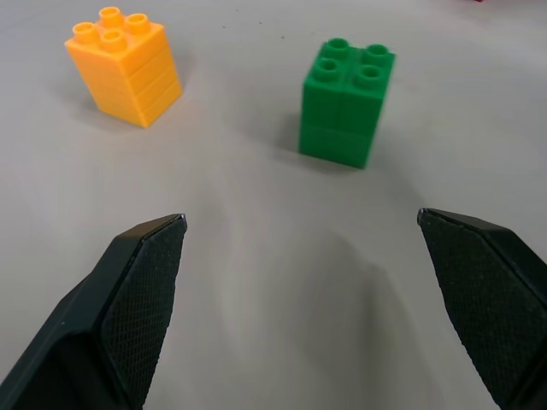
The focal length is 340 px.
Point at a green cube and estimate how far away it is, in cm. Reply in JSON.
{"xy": [346, 102], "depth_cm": 13.2}
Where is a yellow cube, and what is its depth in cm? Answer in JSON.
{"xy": [125, 73], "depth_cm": 15.1}
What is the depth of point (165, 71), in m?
0.172
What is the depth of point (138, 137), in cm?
17.5
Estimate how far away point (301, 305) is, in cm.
11.6
